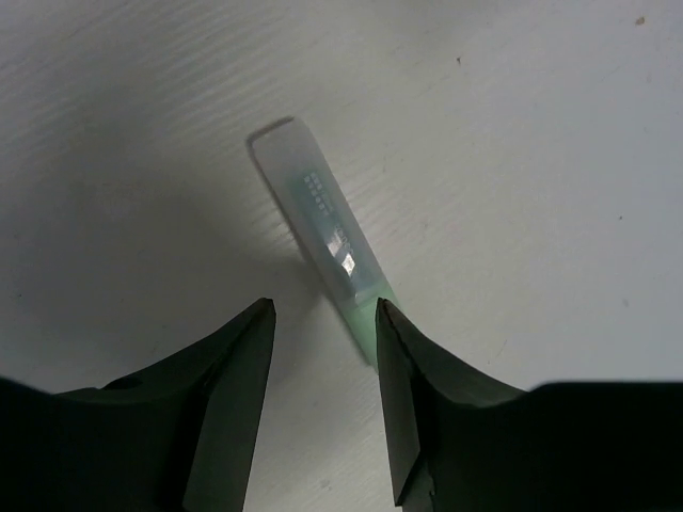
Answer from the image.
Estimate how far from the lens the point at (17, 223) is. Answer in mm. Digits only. 145
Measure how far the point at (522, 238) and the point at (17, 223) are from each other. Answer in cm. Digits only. 21.8
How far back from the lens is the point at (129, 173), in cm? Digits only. 15.3
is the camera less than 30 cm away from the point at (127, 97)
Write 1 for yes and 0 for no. 1
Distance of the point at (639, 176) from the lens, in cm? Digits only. 23.2
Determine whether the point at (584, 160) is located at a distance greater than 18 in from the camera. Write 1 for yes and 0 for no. 0
